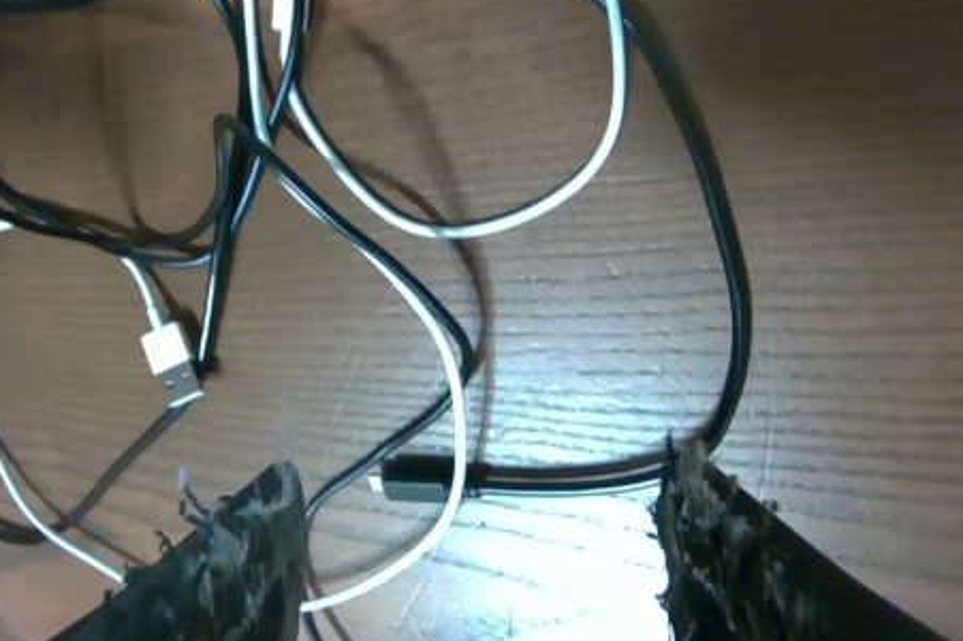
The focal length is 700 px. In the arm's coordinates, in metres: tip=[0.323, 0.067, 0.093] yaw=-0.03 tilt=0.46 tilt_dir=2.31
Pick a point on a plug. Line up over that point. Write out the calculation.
Plug: at (163, 340)
Spot straight below the gripper: (586, 371)
Offset right in the picture: about -0.141 m
Offset up in the picture: about 0.000 m
Picture right, in the arm's axes = (cos(yaw), sin(yaw)) = (cos(-0.03), sin(-0.03)) = (1.000, -0.030)
Picture up, in the arm's axes = (-sin(yaw), cos(yaw)) = (0.030, 1.000)
Move = offset right * picture right + offset up * picture up = -0.141 * (1.000, -0.030) + 0.000 * (0.030, 1.000) = (-0.141, 0.004) m
Target = tip + move = (0.323, 0.067) + (-0.141, 0.004) = (0.182, 0.071) m
Distance to move = sqrt((-0.141)^2 + 0.004^2) = 0.141 m
Lined up to begin with (within 0.02 m)? 0.141 >= 0.02, so no
